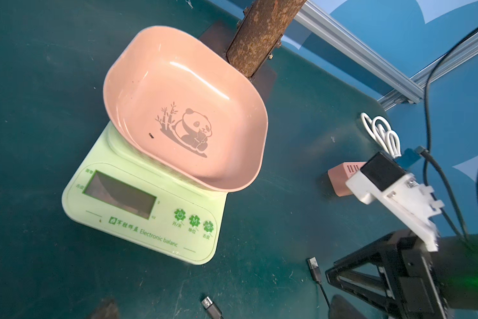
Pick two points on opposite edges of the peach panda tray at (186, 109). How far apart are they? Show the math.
Physical size ≈ 14.1 cm
Opposite edges: (119, 57), (259, 167)
Size in pixels = √((259 − 119)² + (167 − 57)²) = 178 px
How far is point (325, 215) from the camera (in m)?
0.331
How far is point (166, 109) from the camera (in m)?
0.207
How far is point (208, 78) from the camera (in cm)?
22.7
